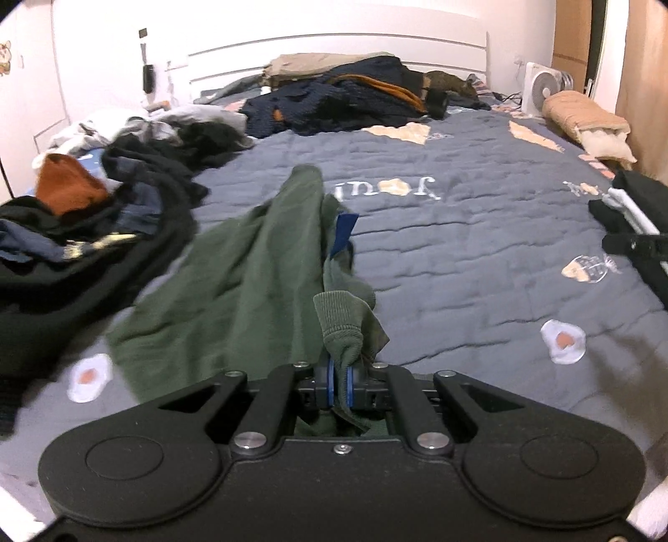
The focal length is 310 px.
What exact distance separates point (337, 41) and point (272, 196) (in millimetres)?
1348

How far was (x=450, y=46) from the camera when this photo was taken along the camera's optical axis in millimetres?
1322

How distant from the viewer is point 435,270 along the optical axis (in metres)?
0.385

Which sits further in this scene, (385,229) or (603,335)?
(385,229)

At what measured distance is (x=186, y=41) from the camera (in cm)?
121.4

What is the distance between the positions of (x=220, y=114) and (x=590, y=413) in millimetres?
877

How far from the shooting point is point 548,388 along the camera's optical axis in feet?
0.818

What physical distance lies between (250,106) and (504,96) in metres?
1.545

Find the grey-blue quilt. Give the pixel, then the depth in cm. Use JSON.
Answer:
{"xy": [459, 259], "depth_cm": 40.4}

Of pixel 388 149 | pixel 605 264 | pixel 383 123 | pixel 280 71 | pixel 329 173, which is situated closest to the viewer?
pixel 605 264

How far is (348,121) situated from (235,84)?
3.027ft

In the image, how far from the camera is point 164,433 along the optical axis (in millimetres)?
56

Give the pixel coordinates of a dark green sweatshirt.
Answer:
[251, 271]

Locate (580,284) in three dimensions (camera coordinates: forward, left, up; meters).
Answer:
(0.353, -0.341, -0.015)

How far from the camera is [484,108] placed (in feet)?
3.684

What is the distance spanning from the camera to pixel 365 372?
0.110 m

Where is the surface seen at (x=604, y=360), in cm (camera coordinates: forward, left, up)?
(25.6, -30.5, -10.1)

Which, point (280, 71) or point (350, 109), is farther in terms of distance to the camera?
point (280, 71)

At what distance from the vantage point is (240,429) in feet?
0.206
